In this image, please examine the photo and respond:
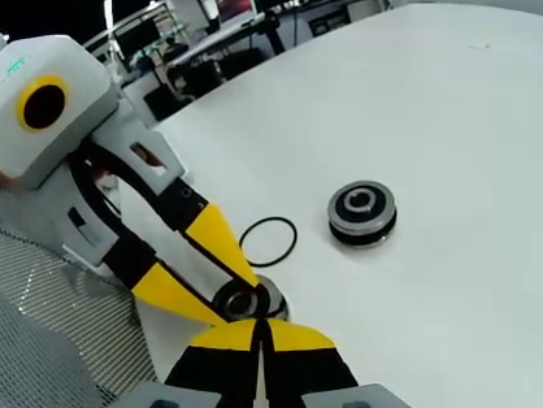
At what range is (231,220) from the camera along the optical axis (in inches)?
8.69

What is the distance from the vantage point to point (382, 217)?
0.14m

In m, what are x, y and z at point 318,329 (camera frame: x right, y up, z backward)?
(0.025, -0.065, -0.131)

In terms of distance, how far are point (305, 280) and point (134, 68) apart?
3.71 metres

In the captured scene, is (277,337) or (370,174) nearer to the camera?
(277,337)

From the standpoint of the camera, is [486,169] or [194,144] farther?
[194,144]

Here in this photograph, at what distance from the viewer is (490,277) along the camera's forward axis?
0.11 meters

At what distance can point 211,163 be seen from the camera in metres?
0.31

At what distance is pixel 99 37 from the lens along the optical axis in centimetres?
341.4

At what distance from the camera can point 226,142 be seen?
335 mm

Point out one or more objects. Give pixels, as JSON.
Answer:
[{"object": "loose black ring", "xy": [268, 239]}]

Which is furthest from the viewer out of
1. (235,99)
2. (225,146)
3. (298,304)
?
(235,99)

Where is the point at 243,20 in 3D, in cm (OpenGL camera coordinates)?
(-7.1, 48.9, -61.4)

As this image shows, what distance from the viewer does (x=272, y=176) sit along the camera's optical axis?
0.24 m

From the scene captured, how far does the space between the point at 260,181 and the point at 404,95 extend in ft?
0.63

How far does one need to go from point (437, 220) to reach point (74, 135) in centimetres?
21.3

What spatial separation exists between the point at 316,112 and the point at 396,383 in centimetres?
28.5

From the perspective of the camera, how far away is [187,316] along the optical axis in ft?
0.40
